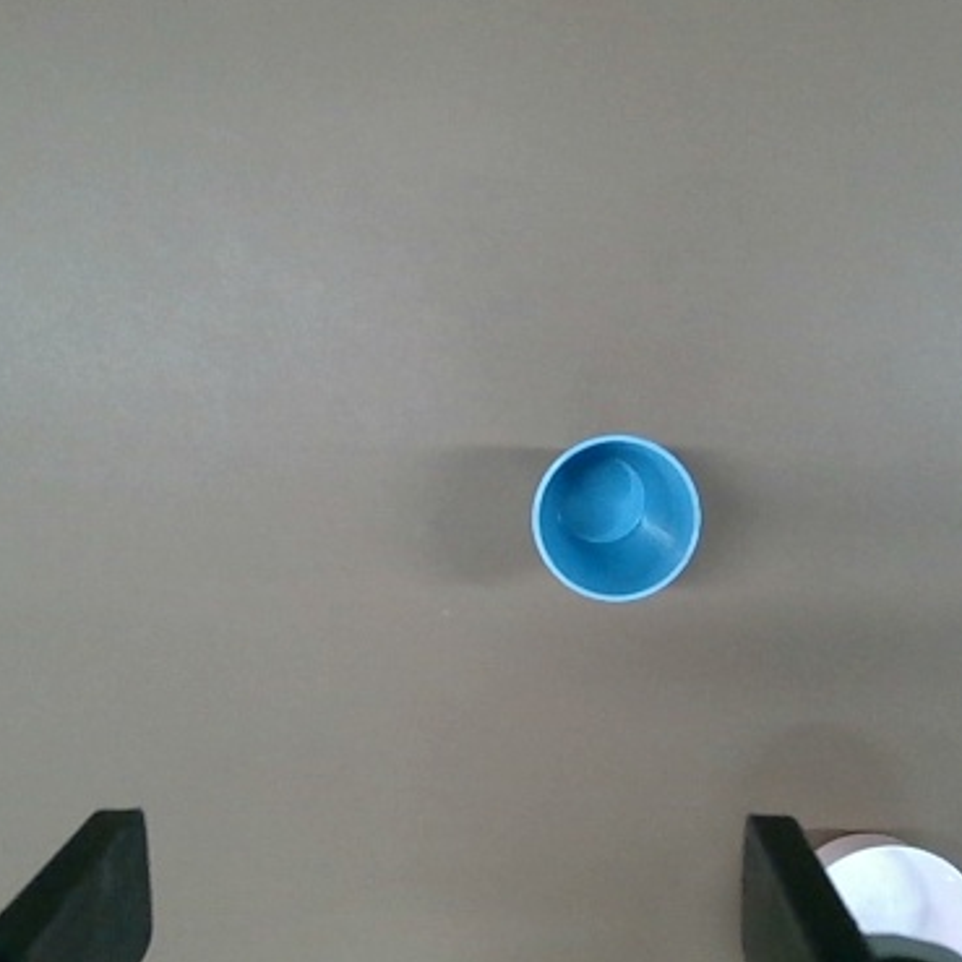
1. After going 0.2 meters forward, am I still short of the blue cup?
yes
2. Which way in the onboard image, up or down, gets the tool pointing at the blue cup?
up
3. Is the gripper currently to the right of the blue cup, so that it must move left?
no
